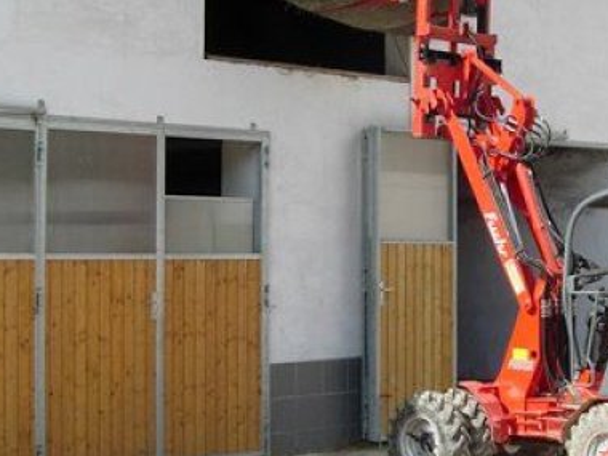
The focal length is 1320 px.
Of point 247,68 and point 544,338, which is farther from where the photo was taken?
point 247,68

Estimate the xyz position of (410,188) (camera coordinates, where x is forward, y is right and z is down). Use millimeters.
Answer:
(11388, 922, -346)

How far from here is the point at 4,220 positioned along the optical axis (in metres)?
9.17

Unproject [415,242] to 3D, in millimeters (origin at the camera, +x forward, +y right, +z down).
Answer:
(11327, 958, 125)

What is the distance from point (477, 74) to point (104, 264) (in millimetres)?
2999

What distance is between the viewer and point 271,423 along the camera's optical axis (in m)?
10.5

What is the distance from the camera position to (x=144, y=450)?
982 cm

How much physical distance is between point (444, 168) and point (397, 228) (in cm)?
81

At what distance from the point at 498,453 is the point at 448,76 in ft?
8.84

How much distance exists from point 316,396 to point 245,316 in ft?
3.15

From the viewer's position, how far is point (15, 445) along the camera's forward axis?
9201mm

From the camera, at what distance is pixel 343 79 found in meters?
11.1

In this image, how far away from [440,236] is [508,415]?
305 centimetres

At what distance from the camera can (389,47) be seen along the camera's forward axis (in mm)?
11831

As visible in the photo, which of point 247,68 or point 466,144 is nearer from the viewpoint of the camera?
point 466,144

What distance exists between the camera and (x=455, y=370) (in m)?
11.5

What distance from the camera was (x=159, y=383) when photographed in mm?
9866

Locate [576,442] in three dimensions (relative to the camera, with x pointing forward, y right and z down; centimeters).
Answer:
(818, 170, 134)

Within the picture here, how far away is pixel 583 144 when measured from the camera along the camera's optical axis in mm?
12886

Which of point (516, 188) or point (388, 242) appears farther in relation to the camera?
point (388, 242)

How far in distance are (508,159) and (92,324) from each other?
10.4ft
